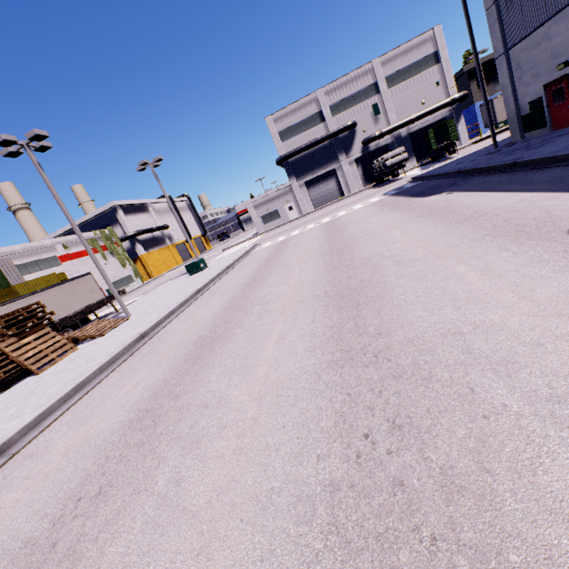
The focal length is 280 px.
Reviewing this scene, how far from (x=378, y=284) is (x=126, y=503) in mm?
5418

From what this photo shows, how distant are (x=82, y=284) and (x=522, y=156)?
1174 inches

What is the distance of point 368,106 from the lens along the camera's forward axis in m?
39.9

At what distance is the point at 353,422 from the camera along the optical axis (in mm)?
2973

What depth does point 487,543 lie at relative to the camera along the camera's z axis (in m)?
1.71

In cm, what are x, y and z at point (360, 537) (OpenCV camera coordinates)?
(54, 179, 201)

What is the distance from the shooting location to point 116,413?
5.57 metres

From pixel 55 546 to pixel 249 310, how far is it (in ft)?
19.3

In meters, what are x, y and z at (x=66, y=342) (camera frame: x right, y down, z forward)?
(-9.91, 2.64, 12.91)

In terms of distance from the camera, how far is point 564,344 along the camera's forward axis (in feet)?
9.16

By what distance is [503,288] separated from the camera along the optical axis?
13.5ft

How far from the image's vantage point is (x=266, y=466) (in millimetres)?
2916

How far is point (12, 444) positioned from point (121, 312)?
1579 centimetres

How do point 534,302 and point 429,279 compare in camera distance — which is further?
point 429,279

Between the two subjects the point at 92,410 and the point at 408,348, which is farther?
the point at 92,410

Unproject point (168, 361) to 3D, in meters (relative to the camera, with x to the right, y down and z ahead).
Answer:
(-2.93, 1.94, 7.18)

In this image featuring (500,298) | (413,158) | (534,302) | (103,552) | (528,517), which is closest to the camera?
(528,517)

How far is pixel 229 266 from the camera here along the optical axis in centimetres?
2022

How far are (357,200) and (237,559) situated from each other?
30.4 m

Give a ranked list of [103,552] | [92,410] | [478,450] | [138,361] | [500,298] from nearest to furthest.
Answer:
[478,450]
[103,552]
[500,298]
[92,410]
[138,361]

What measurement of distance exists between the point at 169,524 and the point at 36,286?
30204mm

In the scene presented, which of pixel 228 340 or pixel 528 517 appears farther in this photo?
pixel 228 340

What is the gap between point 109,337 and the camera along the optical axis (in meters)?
12.5
